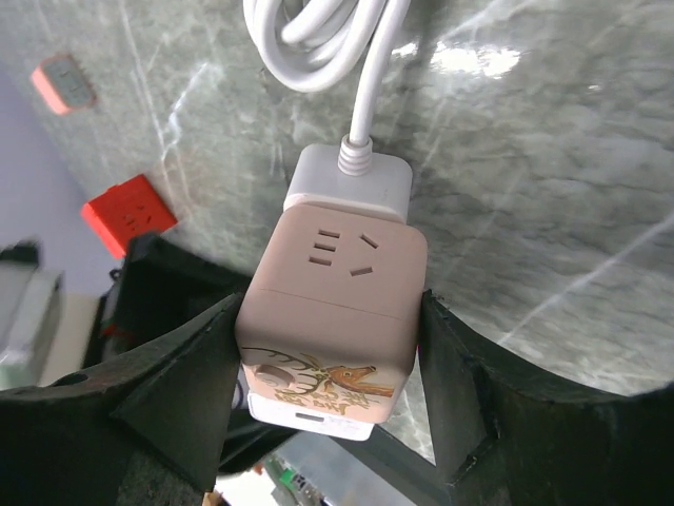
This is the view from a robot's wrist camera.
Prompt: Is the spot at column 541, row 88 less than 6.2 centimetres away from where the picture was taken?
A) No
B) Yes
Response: A

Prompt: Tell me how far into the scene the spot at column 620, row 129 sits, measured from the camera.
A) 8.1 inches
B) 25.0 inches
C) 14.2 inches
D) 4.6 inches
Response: D

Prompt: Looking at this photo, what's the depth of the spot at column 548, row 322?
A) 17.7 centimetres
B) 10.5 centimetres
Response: A

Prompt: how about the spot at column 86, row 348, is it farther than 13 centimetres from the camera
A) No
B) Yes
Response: B

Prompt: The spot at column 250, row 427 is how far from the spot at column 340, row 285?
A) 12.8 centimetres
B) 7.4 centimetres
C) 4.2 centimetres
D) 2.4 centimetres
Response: A

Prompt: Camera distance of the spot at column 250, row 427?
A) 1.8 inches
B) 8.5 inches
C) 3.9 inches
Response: B

